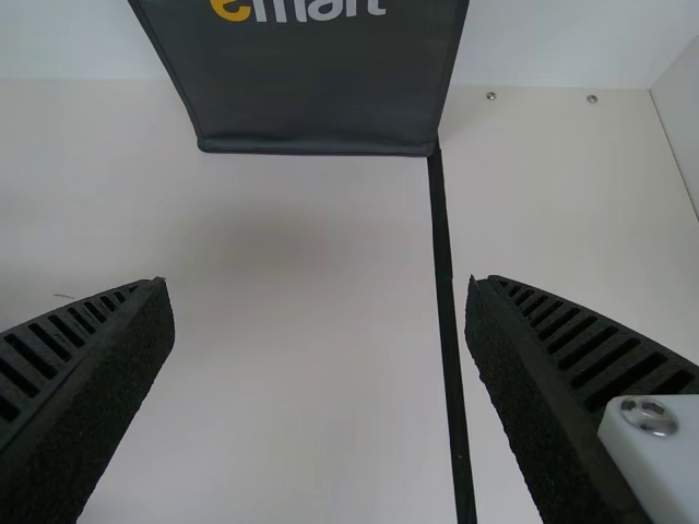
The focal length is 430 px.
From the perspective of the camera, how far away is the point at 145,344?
9.9 cm

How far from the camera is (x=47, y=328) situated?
0.281 feet

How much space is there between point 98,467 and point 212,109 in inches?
18.58

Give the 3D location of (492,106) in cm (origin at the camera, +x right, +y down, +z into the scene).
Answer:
(19.2, -21.0, 57.9)

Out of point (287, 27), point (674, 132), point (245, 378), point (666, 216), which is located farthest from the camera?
point (674, 132)

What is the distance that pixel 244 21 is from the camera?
1.241ft

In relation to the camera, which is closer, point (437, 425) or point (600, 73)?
point (437, 425)

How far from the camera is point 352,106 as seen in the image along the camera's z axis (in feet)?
1.572

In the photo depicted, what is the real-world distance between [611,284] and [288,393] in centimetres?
36.7

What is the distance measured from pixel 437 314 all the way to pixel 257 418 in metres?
0.209

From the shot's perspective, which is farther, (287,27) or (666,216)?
(666,216)

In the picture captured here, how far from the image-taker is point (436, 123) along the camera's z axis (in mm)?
502

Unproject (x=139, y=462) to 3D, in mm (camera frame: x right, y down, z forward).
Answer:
(-194, 185, 391)

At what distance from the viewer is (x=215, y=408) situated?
1.350 ft

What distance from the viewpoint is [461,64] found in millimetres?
568

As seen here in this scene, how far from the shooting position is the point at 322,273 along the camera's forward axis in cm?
47.3

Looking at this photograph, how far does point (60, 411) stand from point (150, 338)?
0.033 m

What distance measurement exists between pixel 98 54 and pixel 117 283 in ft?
1.045

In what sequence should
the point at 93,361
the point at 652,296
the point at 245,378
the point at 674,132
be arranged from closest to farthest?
the point at 93,361 < the point at 245,378 < the point at 652,296 < the point at 674,132

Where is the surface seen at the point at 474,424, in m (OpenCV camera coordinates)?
(0.119, 0.156, 0.408)

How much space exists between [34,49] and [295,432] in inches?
23.03

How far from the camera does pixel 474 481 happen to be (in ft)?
1.271

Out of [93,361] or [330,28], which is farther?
[330,28]
